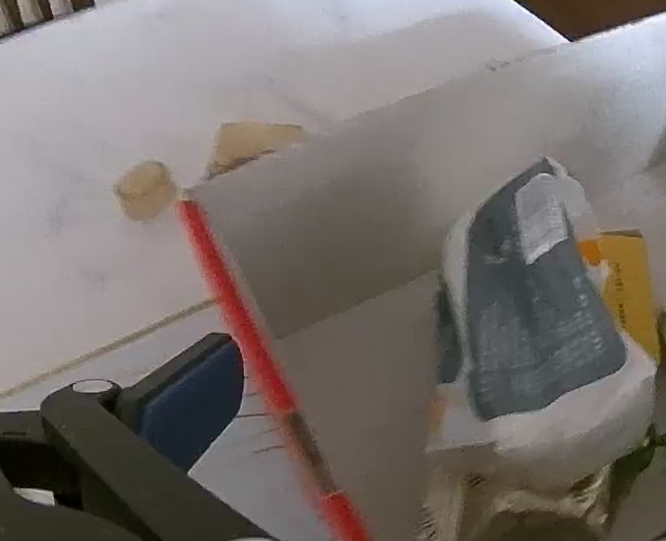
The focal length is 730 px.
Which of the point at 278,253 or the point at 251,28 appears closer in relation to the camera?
the point at 278,253

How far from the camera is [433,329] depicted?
339mm

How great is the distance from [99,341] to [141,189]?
8.7 centimetres

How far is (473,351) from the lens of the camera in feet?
0.819

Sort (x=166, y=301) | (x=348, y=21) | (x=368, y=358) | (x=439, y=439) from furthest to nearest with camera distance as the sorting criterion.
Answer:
(x=348, y=21) > (x=166, y=301) > (x=368, y=358) > (x=439, y=439)

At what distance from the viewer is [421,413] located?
316mm

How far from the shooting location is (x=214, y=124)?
0.435m

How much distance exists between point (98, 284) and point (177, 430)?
27.7 centimetres

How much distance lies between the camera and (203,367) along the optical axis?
0.415 feet

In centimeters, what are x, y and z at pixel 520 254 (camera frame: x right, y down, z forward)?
(6.5, -0.5, 25.3)

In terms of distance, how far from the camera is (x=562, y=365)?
0.716ft

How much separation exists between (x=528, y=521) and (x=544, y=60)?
18.3cm

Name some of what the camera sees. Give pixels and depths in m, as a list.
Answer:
- carton (625,288): 0.305 m
- plastic bag (527,307): 0.241 m
- cardboard box (605,121): 0.333 m

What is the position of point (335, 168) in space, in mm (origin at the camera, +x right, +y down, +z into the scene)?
(1, -39, 279)

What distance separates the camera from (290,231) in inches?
11.44

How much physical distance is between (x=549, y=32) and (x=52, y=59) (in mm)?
352

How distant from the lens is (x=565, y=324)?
222mm
